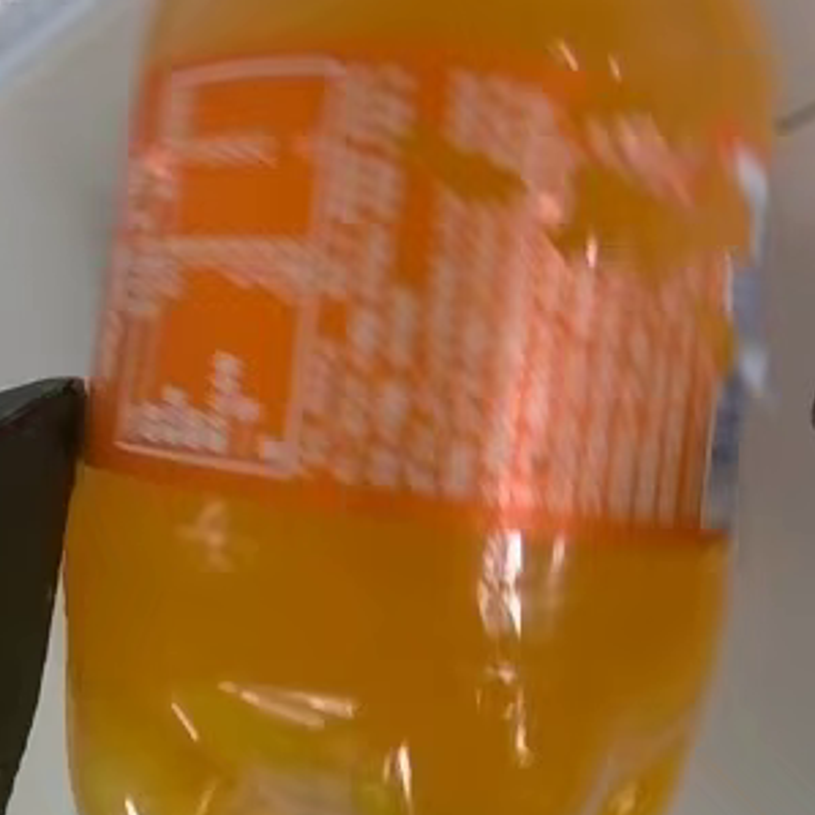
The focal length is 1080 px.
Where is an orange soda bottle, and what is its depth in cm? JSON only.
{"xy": [440, 331], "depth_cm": 7.6}
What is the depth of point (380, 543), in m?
0.074
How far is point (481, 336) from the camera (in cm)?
7.7
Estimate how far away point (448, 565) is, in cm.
7.3
